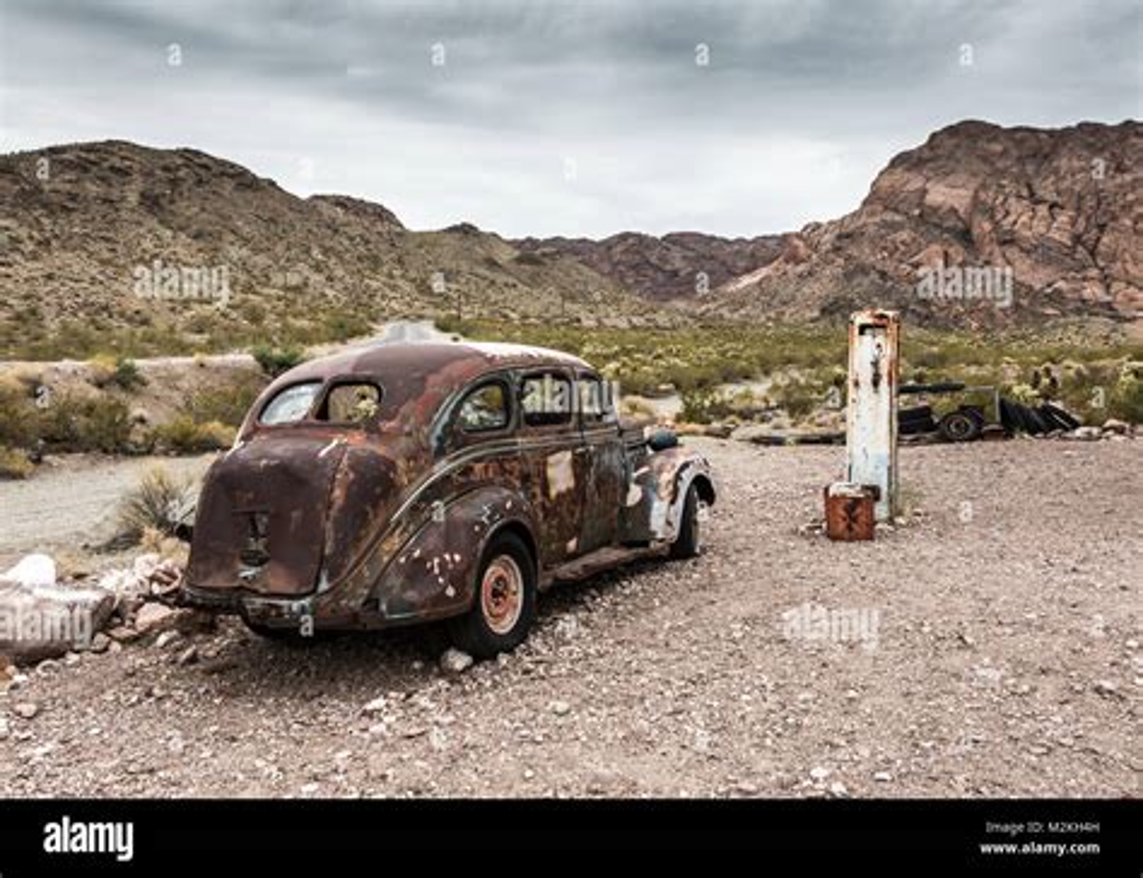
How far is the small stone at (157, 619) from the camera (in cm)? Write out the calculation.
Edge pixels: (133, 626), (176, 610)
True size ~ 30.6 cm
Apparent size = sqrt((176 - 133)**2 + (626 - 610)**2) = 46 px
Focal length ~ 1000 px
Distance = focal length * true size / apparent size = 1000 * 30.6 / 46 = 665.2 cm
